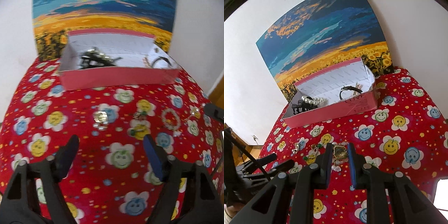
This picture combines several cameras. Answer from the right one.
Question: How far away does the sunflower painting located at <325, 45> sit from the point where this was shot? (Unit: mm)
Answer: Looks like 311 millimetres.

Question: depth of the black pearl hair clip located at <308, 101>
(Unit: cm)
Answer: Around 30.7 centimetres.

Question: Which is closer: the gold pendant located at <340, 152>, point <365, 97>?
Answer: The gold pendant located at <340, 152>, it seems.

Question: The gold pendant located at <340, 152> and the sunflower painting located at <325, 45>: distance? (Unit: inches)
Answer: 13.5 inches

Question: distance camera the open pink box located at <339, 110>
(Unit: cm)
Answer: Around 24.2 centimetres.

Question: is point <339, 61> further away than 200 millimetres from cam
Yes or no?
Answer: yes

